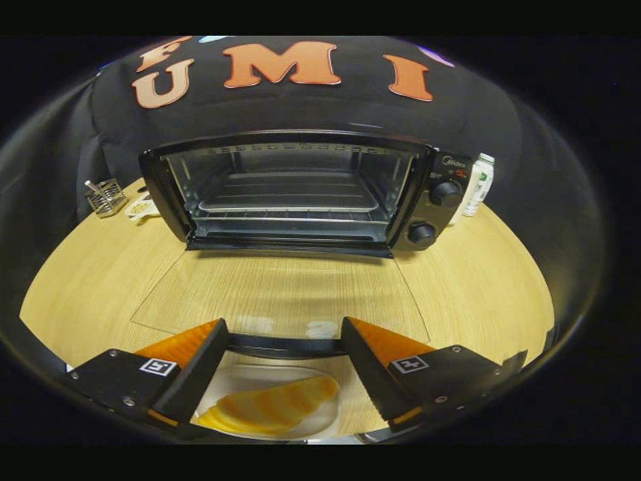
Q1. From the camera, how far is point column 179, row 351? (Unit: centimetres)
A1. 8.3 centimetres.

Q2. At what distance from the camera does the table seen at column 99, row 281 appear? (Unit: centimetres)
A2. 22.1 centimetres.

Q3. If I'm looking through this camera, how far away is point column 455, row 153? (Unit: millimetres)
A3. 162 millimetres.

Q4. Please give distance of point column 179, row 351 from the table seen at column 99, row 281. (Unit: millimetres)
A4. 332 millimetres.

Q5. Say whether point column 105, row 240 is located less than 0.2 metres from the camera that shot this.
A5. No.

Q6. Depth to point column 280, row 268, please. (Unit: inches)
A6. 10.8 inches.

